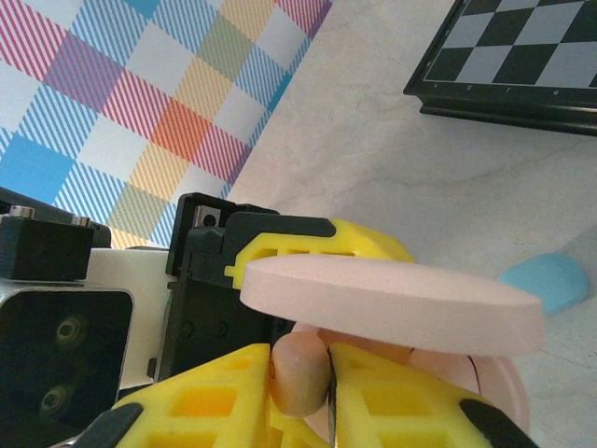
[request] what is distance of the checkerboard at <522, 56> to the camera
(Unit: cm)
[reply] approx. 32.9 cm
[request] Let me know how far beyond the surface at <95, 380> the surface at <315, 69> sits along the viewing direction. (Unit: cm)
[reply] approx. 55.7 cm
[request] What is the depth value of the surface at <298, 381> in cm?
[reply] approx. 8.0 cm
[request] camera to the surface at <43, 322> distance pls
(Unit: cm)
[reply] approx. 8.8 cm
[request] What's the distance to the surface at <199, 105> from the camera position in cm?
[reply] approx. 68.8 cm
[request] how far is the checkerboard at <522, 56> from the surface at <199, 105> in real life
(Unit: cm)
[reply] approx. 53.2 cm
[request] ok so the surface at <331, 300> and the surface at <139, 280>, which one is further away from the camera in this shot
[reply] the surface at <139, 280>
